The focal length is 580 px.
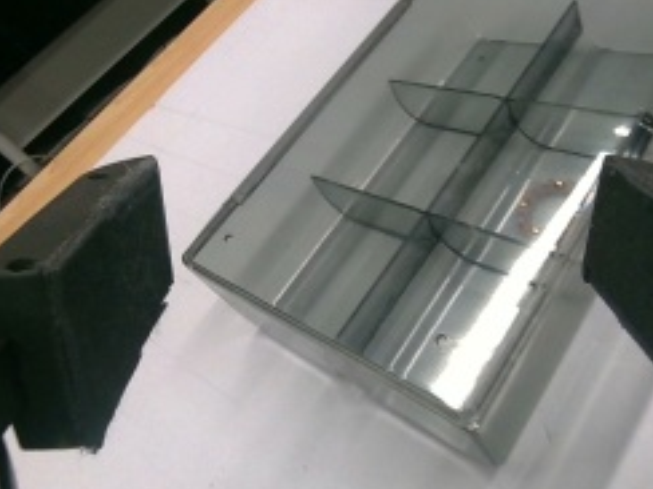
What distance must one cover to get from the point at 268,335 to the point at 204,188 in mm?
113

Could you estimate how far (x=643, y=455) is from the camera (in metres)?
0.155

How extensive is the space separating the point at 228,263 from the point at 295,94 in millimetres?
146

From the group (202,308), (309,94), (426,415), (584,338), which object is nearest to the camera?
(426,415)

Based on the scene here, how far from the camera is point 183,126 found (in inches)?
14.40

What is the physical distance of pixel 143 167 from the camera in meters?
0.104

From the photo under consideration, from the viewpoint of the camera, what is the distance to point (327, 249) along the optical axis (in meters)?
0.248

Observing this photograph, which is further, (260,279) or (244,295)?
(260,279)

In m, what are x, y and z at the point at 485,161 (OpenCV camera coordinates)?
(0.063, -0.033, 0.225)

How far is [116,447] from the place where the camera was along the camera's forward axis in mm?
237

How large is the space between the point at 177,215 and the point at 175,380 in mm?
101

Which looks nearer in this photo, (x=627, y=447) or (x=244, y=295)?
(x=627, y=447)

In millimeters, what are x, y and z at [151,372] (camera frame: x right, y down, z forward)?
(-75, 55, 253)

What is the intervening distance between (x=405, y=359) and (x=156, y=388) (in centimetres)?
11.0

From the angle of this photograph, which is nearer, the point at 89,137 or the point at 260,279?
the point at 260,279

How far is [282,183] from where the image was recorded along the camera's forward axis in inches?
9.12

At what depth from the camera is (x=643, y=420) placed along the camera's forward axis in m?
0.160

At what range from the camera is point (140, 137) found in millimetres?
381

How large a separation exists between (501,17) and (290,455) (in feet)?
0.698

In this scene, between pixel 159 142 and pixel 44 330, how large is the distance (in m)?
0.310

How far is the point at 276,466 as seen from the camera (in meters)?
0.201

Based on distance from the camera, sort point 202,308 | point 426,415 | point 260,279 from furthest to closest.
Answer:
point 202,308, point 260,279, point 426,415

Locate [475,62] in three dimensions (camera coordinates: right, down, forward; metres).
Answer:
(0.073, -0.089, 0.280)
